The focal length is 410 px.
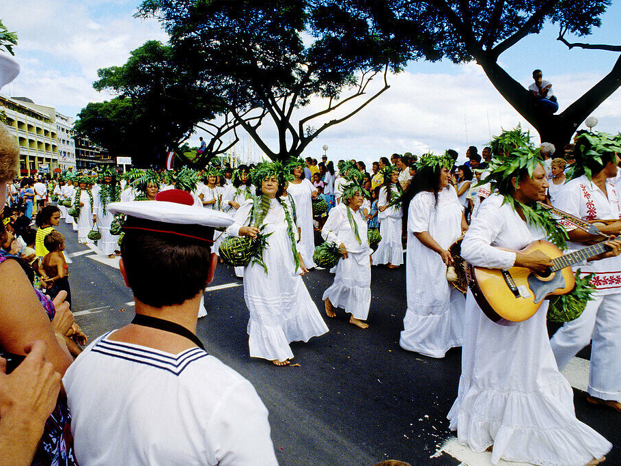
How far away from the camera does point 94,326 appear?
6.06 metres

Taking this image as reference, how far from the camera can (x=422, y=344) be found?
518 cm

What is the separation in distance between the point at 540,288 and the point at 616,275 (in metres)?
1.26

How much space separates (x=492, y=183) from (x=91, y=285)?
26.8 ft

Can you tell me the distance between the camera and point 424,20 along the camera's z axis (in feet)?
49.0

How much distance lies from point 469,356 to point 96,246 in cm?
1282

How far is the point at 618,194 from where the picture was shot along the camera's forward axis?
4691 mm

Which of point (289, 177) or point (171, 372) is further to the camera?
point (289, 177)

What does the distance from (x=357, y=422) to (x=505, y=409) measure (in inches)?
48.5

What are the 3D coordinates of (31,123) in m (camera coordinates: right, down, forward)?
(-48.19, -18.93, 69.27)

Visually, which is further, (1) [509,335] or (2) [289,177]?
(2) [289,177]

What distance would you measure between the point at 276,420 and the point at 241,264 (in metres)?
1.85

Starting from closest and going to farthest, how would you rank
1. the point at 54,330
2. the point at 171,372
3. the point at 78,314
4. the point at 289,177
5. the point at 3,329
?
the point at 171,372 < the point at 3,329 < the point at 54,330 < the point at 289,177 < the point at 78,314

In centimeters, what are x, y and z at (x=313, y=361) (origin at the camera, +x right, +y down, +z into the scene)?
(3, 156, 494)

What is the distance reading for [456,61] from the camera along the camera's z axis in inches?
616

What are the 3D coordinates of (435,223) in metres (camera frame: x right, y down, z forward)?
(1.59, -0.13, 5.23)

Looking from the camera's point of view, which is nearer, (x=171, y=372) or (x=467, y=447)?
(x=171, y=372)

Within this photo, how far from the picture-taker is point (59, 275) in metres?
4.74

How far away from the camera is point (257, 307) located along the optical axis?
4.96m

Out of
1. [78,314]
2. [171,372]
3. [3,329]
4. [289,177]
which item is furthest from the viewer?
[78,314]

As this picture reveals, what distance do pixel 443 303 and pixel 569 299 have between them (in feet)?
6.50

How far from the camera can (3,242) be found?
355 cm

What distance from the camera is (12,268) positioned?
1420mm
